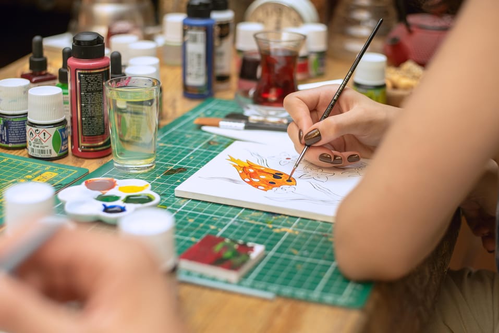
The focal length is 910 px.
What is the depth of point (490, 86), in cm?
79.0
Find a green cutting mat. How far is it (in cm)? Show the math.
Pixel: (279, 233)
Endpoints: (158, 148), (361, 306)
Size in the image = √((361 - 158)² + (306 - 148)²) = 257 px
Real size ≈ 25.8 cm
Distance = focal length · real size / size in the image = 910 · 25.8 / 257 = 91.4 cm
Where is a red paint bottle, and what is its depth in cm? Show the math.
Pixel: (88, 97)
Endpoints: (87, 31), (90, 157)
Size in the image = √((90 - 87)² + (157 - 31)²) = 126 px
Real size ≈ 14.6 cm
Distance = focal length · real size / size in the image = 910 · 14.6 / 126 = 105.4 cm
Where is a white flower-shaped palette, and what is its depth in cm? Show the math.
Pixel: (106, 199)
Endpoints: (61, 201), (157, 194)
Size in the image = √((157 - 61)² + (201 - 194)²) = 96 px
Real size ≈ 10.0 cm
Distance = focal length · real size / size in the image = 910 · 10.0 / 96 = 94.8 cm
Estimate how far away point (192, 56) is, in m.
1.30
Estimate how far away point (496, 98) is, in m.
0.79
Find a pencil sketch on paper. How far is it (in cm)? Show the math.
Pixel: (270, 182)
Endpoints: (181, 183), (352, 188)
Size in the image = √((352 - 181)² + (188 - 183)²) = 171 px
Real size ≈ 18.8 cm
Distance = focal length · real size / size in the image = 910 · 18.8 / 171 = 100.0 cm
